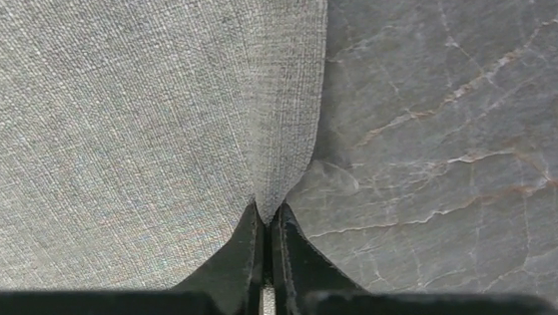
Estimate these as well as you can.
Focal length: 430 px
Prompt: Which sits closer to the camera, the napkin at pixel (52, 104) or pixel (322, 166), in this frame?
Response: napkin at pixel (52, 104)

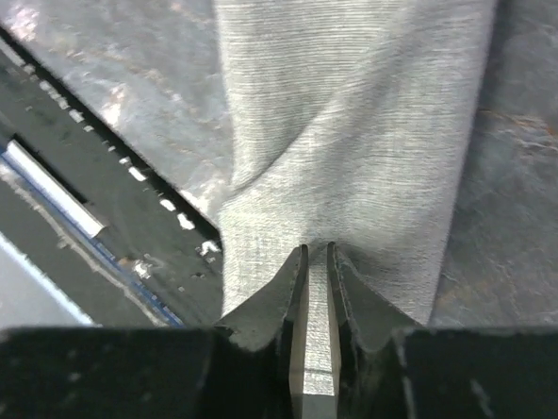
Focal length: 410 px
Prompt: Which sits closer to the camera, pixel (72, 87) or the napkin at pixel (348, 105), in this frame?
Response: napkin at pixel (348, 105)

